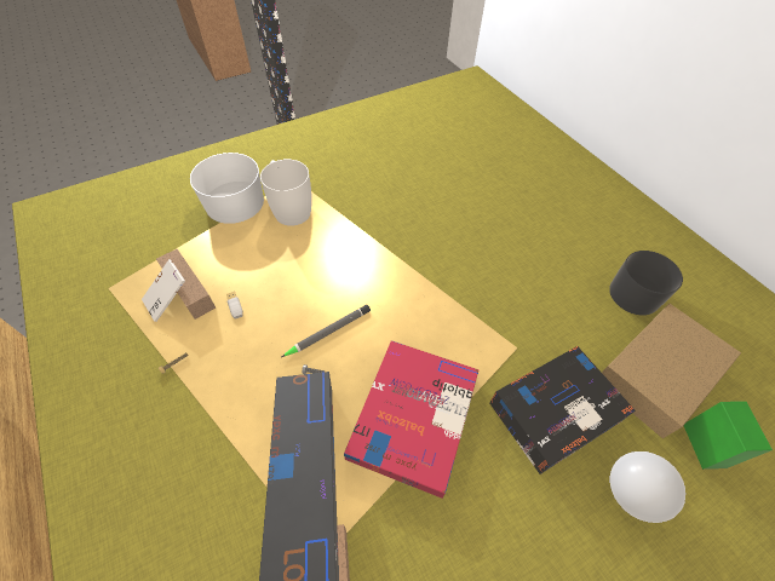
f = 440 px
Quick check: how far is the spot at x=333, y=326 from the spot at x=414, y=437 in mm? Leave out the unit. 181
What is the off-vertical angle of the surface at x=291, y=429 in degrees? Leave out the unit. 75
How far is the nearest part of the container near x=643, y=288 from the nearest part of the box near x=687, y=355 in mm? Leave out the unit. 8
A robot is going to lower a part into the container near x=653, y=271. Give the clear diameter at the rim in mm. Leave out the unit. 70
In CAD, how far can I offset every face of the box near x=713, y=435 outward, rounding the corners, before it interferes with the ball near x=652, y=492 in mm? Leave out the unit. 58
